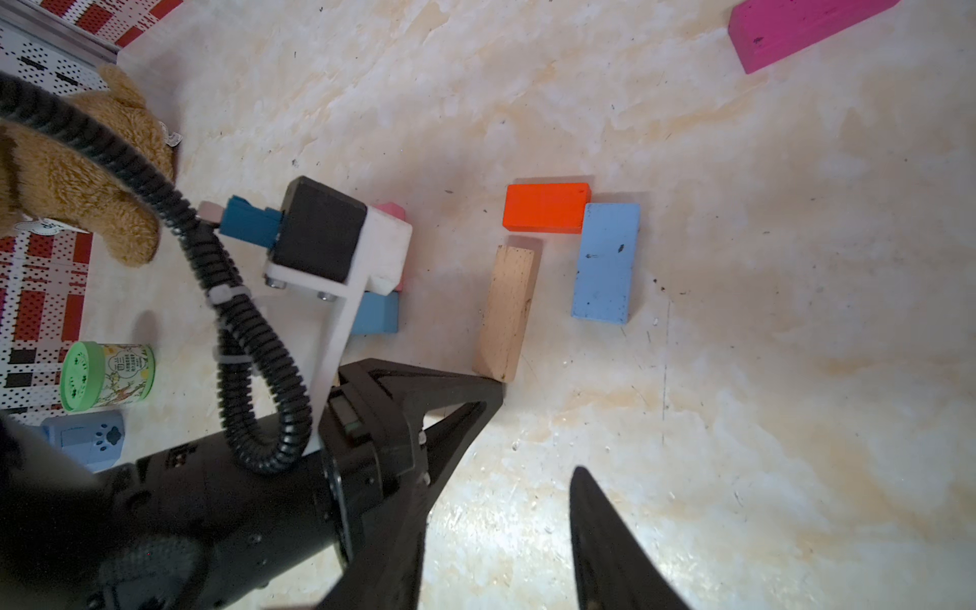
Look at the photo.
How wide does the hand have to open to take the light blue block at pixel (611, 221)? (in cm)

Roughly 2.8 cm

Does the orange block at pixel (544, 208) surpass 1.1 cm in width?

Yes

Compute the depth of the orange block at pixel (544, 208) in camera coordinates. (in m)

Roughly 0.205 m

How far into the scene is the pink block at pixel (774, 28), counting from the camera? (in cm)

Roughly 16.4 cm

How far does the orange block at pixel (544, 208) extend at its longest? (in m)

Roughly 0.048 m

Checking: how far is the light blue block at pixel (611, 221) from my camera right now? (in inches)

Roughly 7.3 in

